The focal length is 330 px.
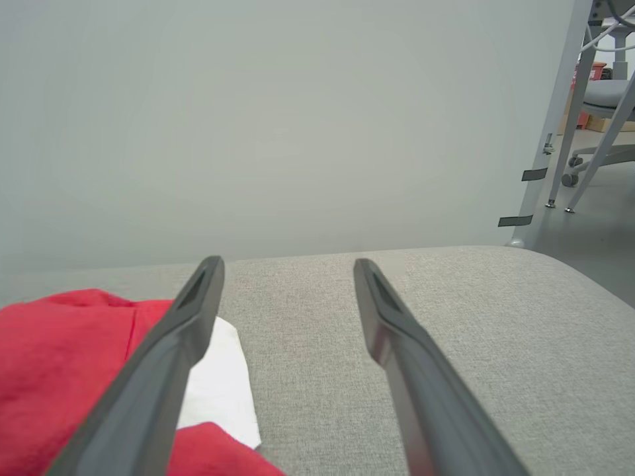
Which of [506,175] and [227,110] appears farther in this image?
[506,175]

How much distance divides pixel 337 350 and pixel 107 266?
0.61 meters

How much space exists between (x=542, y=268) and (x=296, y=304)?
0.965 ft

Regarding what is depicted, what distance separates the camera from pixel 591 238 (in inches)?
50.10

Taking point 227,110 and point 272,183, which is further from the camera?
point 272,183

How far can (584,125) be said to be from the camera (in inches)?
96.62

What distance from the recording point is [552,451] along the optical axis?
20.6 centimetres

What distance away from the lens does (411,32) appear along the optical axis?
51.0 cm

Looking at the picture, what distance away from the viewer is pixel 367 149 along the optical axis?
591mm

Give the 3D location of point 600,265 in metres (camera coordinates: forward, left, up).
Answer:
(1.118, -0.896, -0.087)

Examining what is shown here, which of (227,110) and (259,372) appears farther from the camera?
(227,110)

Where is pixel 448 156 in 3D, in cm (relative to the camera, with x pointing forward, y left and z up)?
(61.0, -23.2, 14.6)

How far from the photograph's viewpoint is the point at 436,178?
0.63 m

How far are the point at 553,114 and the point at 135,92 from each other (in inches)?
27.77

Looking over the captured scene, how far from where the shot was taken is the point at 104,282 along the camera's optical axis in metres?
0.37

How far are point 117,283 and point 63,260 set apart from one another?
1.370 ft

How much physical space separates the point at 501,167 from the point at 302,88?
1.272ft

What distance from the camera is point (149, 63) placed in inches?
19.23

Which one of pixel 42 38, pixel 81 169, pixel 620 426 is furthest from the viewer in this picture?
pixel 81 169

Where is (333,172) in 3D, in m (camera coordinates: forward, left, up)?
(0.604, -0.028, 0.120)

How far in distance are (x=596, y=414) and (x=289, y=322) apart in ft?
0.74

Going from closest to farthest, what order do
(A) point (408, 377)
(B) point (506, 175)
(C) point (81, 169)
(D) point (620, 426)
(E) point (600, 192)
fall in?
(A) point (408, 377)
(D) point (620, 426)
(C) point (81, 169)
(B) point (506, 175)
(E) point (600, 192)

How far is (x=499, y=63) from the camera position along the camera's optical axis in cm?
54.2
